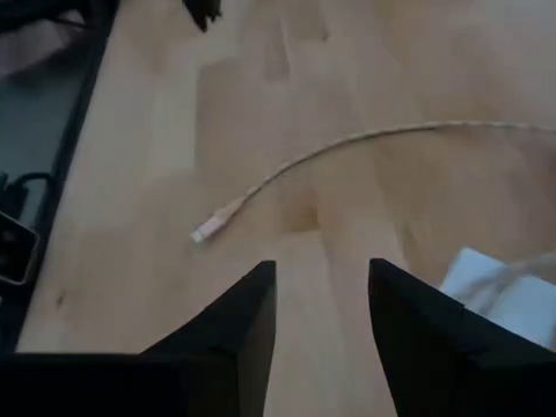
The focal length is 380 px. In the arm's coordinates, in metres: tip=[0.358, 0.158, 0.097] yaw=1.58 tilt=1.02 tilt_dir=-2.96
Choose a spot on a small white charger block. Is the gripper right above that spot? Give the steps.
Small white charger block: at (527, 312)
Spot straight below the gripper: (357, 360)
Offset right in the image ≈ 0.069 m
Offset up in the image ≈ 0.004 m
Image right, in the arm's axes = (cos(yaw), sin(yaw)) = (cos(1.58), sin(1.58)) = (-0.009, 1.000)
Image up, in the arm's axes = (-sin(yaw), cos(yaw)) = (-1.000, -0.009)
Move = offset right × image right + offset up × image up = 0.069 × (-0.009, 1.000) + 0.004 × (-1.000, -0.009) = (-0.005, 0.069) m
New position = tip + move = (0.358, 0.158) + (-0.005, 0.069) = (0.353, 0.227) m
Distance to move = √((-0.005)² + 0.069²) = 0.069 m
Lined up (within 0.02 m)? 0.069 ≥ 0.02, so no
